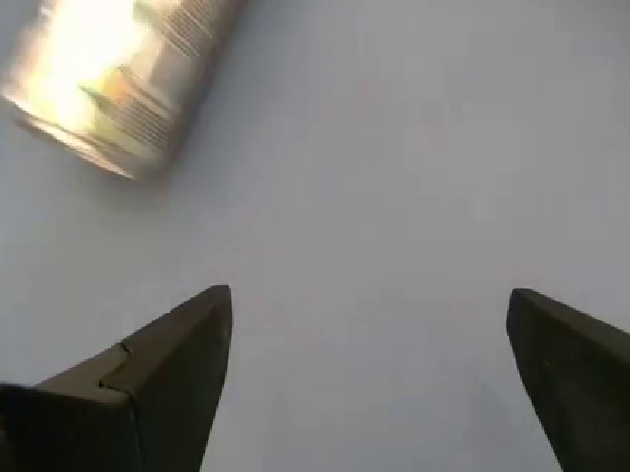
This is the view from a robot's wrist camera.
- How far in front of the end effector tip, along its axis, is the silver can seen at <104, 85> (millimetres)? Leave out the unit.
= 84
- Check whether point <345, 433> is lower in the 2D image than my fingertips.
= yes
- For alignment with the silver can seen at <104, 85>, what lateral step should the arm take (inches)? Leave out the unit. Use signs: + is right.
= -3.8
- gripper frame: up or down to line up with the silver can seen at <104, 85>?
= up
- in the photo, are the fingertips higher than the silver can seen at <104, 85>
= no
